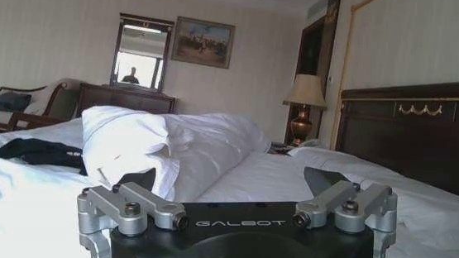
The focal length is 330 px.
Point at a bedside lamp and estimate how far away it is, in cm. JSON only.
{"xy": [306, 93], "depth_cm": 314.0}
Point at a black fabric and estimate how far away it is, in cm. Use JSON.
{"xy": [10, 101], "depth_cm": 382.2}
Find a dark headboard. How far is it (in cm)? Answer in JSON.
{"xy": [416, 130], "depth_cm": 183.6}
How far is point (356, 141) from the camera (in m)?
2.491
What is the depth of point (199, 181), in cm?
109.3
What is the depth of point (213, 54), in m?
4.492
